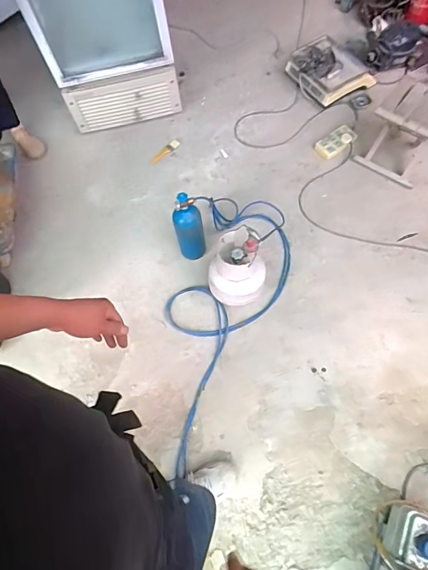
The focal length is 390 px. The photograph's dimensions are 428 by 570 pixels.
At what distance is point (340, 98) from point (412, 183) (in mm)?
520

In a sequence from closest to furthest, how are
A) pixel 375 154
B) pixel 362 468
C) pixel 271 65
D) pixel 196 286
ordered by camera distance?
1. pixel 362 468
2. pixel 196 286
3. pixel 375 154
4. pixel 271 65

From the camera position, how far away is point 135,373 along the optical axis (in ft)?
4.476

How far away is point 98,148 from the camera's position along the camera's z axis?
1.764 m

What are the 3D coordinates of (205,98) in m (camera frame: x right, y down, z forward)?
(-0.042, -0.895, 1.878)

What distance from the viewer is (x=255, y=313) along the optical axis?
1429mm

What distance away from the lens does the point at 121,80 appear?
1619 millimetres

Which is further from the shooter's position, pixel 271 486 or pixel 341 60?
pixel 341 60

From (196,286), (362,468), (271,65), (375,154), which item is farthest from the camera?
(271,65)

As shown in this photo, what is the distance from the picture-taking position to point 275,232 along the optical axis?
149.7 cm

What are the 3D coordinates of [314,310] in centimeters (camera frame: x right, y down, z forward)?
(36.4, 9.3, 141.7)

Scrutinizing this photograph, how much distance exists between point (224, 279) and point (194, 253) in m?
0.230

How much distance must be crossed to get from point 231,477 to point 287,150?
4.345 ft

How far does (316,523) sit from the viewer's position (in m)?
1.159

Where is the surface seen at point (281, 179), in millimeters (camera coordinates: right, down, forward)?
(284, -444, 1653)

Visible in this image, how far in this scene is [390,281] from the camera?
141.9 cm

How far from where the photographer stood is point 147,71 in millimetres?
1603

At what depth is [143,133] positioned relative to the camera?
1.814m

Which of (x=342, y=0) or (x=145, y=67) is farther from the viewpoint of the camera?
(x=342, y=0)

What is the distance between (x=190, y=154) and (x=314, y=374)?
109.0 centimetres

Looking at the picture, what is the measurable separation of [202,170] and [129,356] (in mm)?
842

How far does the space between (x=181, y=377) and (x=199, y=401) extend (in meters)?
0.103
